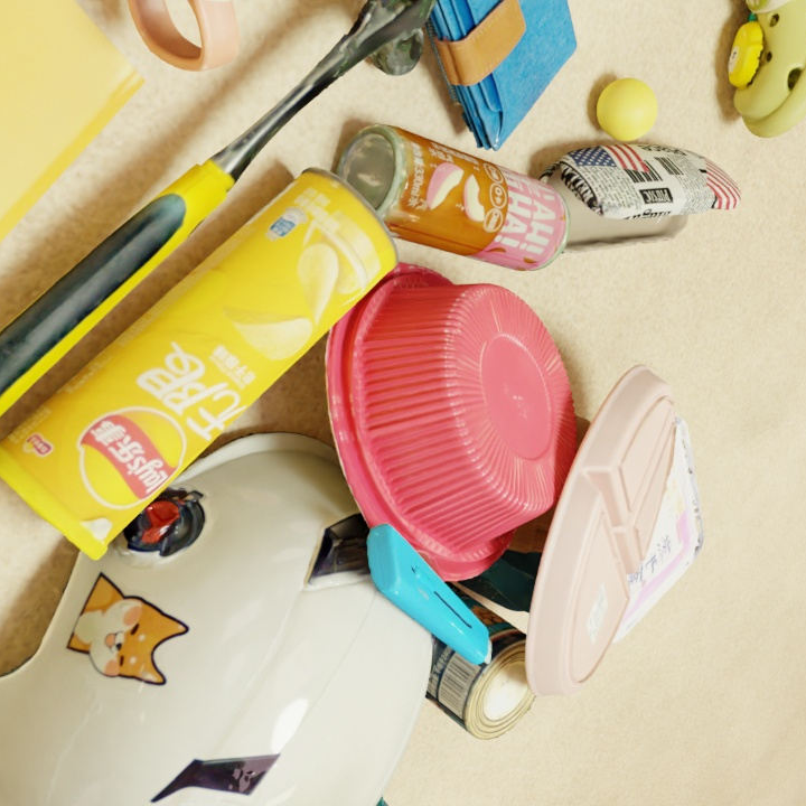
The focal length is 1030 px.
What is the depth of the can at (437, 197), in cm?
59.6
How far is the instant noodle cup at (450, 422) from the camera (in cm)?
59.4
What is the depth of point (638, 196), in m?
0.66
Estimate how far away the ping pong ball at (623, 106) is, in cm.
68.2
